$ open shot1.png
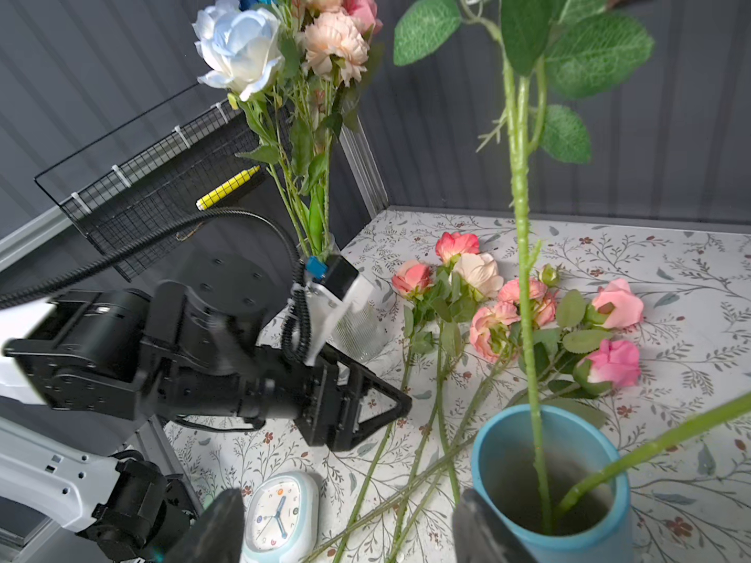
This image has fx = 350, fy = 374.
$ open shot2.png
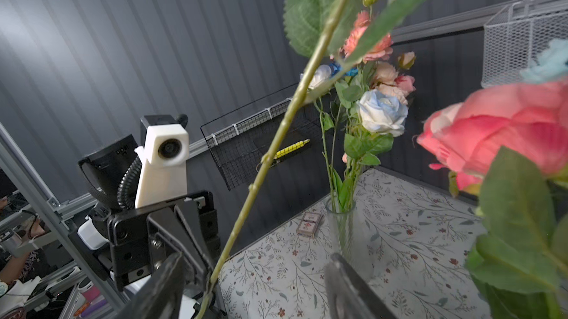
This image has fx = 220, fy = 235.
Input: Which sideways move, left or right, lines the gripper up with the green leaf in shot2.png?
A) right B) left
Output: A
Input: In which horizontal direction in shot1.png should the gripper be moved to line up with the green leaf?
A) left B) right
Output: B
